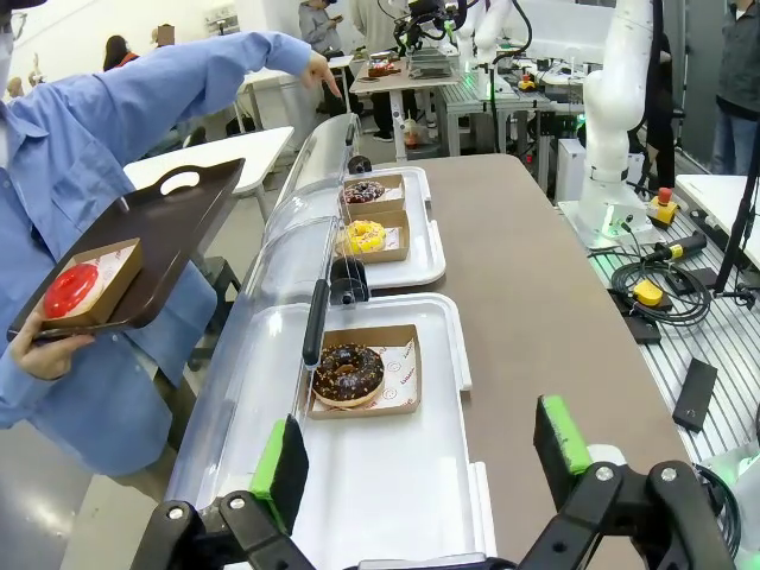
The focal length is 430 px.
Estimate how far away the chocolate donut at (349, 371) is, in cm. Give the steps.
Physical size ≈ 8.2 cm
Edges: (315, 375), (382, 375)
Apparent size = 382 - 315 = 67 px
Distance from the camera = focal length * physical size / apparent size = 430 * 8.2 / 67 = 52.6 cm
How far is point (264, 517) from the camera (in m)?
0.09
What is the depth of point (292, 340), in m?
0.59
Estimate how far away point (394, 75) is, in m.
2.28
